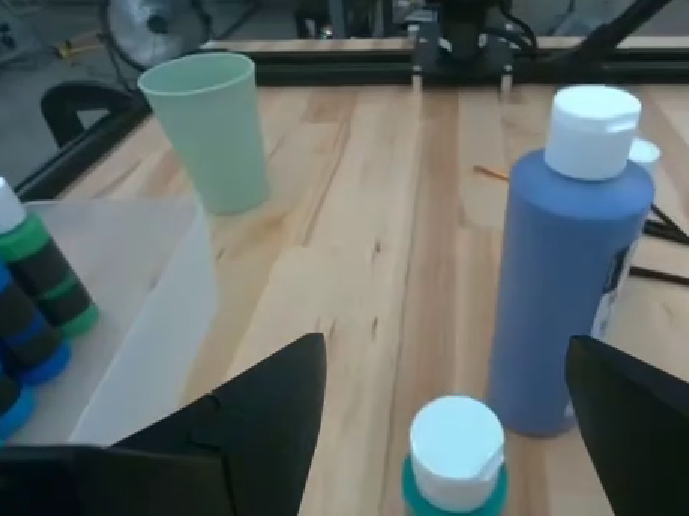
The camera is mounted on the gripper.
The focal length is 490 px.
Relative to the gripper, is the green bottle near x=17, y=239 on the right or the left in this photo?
Left

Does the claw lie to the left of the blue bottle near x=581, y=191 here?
Yes

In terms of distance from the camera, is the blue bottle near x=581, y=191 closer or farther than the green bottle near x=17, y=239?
Closer

